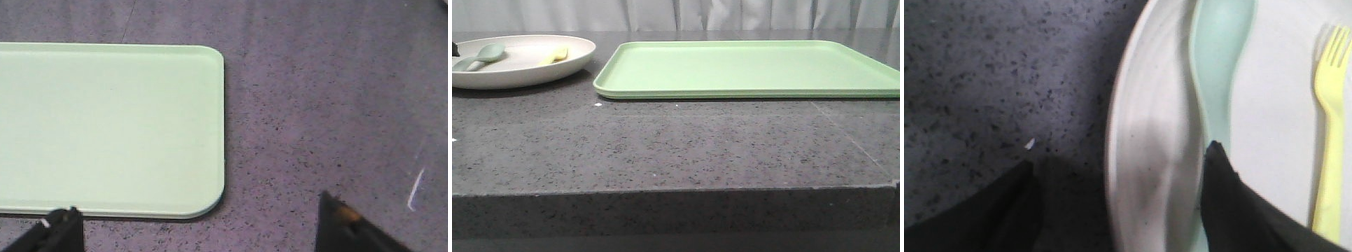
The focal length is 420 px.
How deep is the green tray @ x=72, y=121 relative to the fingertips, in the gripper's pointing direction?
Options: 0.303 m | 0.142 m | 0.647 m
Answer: 0.303 m
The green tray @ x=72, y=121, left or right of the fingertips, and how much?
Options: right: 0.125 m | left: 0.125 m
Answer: left: 0.125 m
